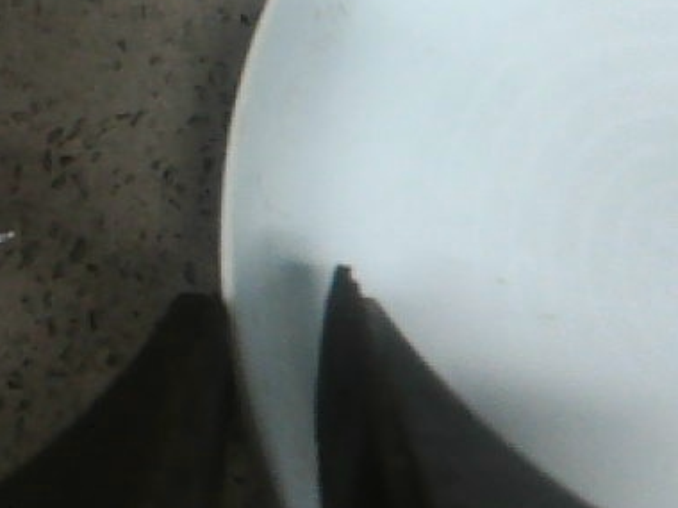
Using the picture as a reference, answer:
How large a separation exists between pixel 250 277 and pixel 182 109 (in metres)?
0.030

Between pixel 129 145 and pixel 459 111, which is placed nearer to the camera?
pixel 129 145

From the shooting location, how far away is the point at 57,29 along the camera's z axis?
13.7 centimetres

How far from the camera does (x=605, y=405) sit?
0.538 ft

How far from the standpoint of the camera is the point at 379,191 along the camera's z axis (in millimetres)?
155

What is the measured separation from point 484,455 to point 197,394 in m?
0.033

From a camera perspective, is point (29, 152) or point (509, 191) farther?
point (509, 191)

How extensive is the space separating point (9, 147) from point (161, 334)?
4.4cm

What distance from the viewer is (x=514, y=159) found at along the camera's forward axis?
6.49 inches

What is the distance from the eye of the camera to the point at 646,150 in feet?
0.570

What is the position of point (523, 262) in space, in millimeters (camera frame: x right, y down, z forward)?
(33, 1, 163)

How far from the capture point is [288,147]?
0.147 metres

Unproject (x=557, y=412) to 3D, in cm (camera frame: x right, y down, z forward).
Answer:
(3.8, 2.7, 16.1)

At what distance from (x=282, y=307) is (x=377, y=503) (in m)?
0.056

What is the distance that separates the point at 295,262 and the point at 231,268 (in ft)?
0.039

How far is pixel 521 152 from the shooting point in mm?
165

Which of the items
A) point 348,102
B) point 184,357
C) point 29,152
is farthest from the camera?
point 348,102

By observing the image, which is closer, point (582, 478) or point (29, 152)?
point (29, 152)

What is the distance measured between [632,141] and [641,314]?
33 millimetres

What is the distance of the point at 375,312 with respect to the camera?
0.126 meters

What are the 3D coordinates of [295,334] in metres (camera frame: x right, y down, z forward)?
(-0.007, 0.013, 0.143)

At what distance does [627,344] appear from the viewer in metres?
0.167

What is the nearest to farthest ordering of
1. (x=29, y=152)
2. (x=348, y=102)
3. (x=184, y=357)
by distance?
(x=184, y=357) → (x=29, y=152) → (x=348, y=102)
